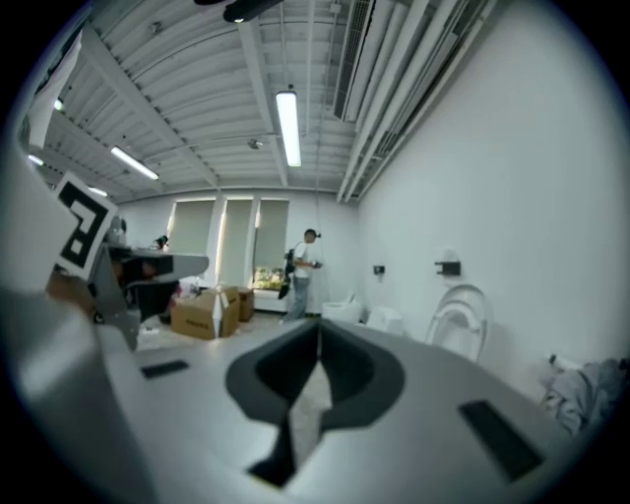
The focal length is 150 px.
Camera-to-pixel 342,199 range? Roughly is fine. Approximately 10 feet
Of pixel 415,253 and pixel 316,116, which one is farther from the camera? Pixel 316,116
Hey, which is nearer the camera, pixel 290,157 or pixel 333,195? Pixel 290,157
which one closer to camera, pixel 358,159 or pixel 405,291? Pixel 405,291
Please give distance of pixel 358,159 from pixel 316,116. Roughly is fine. Approximately 3 feet
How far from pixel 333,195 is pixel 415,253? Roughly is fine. Approximately 8 feet
